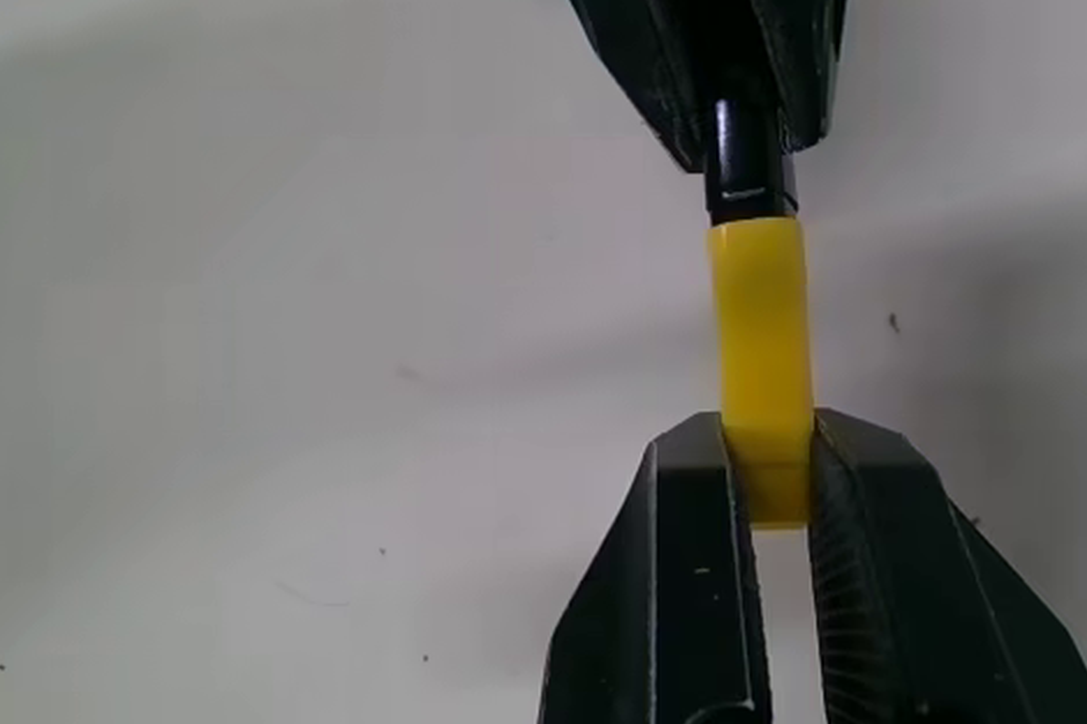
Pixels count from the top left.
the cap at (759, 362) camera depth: 3.7 inches
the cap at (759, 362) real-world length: 1.2 inches
